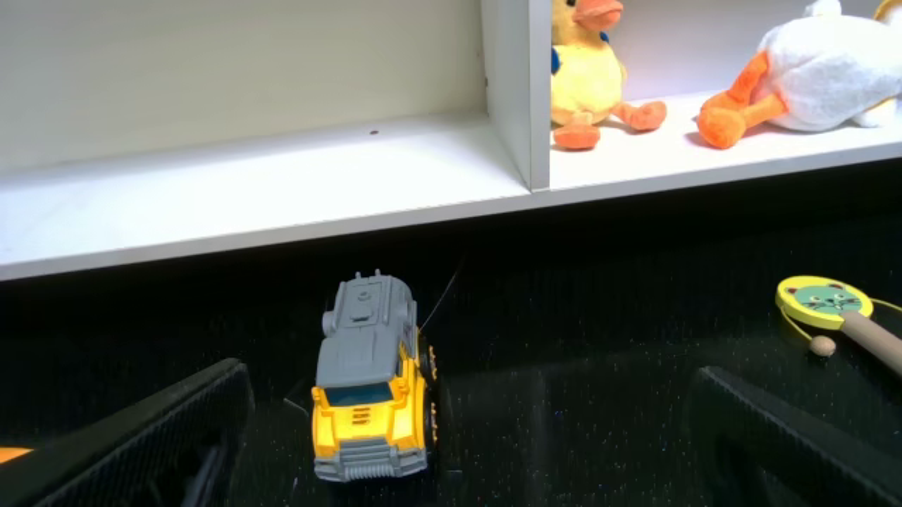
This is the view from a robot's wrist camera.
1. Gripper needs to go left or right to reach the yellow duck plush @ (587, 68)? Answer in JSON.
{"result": "right"}
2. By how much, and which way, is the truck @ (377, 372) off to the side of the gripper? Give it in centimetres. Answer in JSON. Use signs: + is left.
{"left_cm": 3.7}
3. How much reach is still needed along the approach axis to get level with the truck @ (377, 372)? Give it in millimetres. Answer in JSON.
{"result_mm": 98}
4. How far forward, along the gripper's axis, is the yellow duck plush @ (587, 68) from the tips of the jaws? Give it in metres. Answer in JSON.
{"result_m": 0.309}
